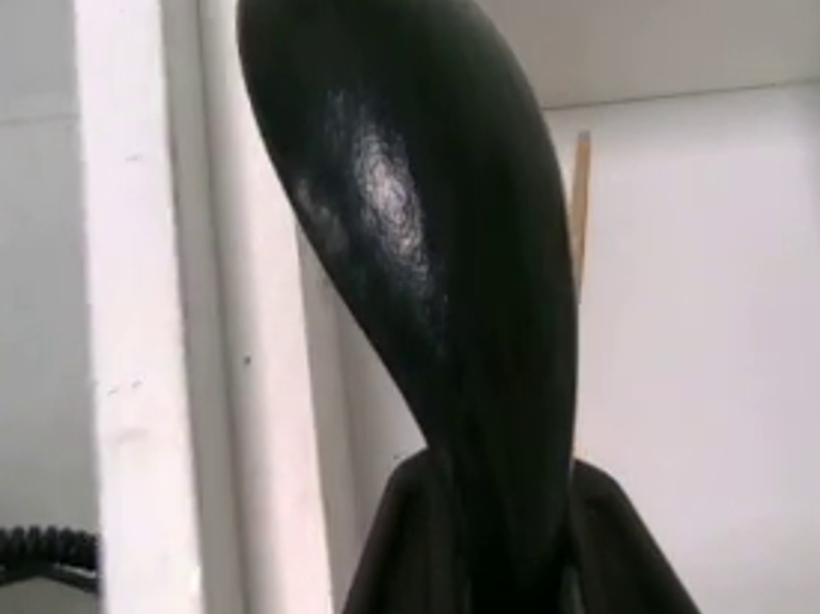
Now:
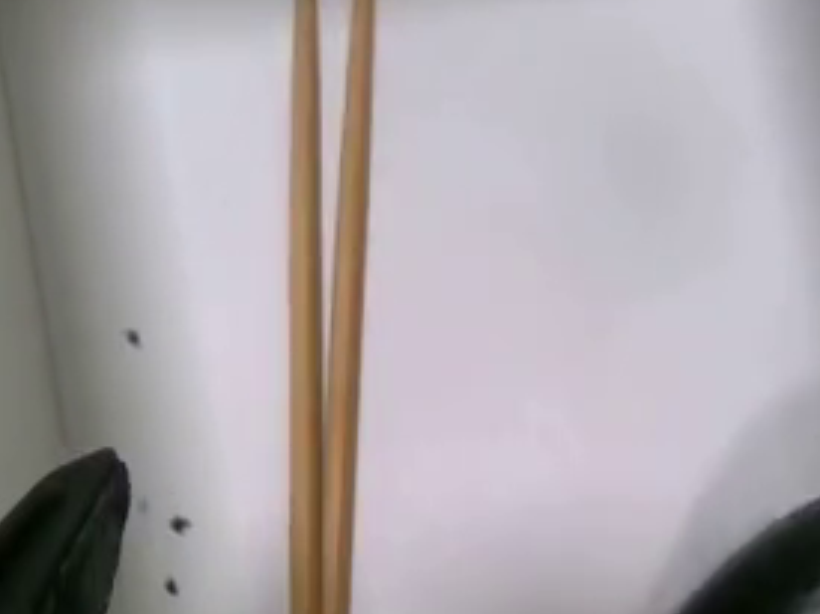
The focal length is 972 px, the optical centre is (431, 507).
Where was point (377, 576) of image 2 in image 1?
hidden
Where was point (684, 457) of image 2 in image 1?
[774, 436]
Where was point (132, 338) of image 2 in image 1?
hidden
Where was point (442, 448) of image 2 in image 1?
[607, 422]
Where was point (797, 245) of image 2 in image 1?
out of view
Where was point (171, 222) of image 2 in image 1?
hidden
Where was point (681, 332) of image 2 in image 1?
[773, 353]
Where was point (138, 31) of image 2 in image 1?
hidden
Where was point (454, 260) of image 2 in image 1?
[620, 300]
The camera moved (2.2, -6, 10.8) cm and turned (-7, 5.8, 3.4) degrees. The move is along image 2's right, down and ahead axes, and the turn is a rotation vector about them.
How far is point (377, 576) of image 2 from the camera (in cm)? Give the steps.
Match in image 1: hidden, so can't triangulate
Depth ≈ 22.7 cm
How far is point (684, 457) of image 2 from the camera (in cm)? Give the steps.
Match in image 1: (774, 436)
Lens distortion: small
Without the rotation = (774, 436) rotated by (7, -5.8, -3.4) degrees = (664, 302)
Disparity in y = 302 − 457 = -155 px
Pixels from centre = 302 − 507 = -205 px
Depth = (focal length × move down − pixels from centre × move ahead) ÷ disparity = (972 × (-6) − (-205) × 10.8) ÷ (-155) = (-5832 − (-2214)) ÷ (-155) = -3618 ÷ (-155) = 23.3 cm
